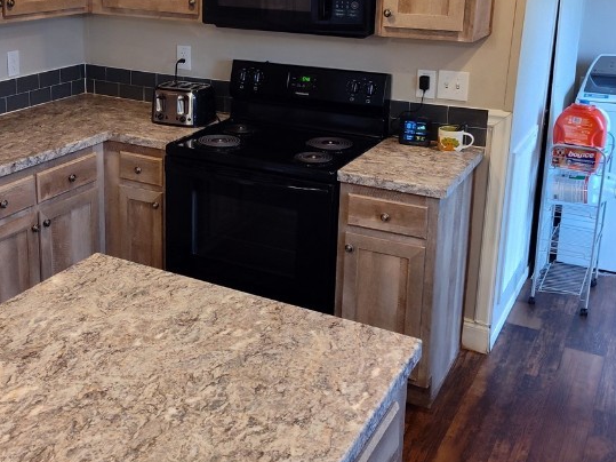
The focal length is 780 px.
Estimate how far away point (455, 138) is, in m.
3.16
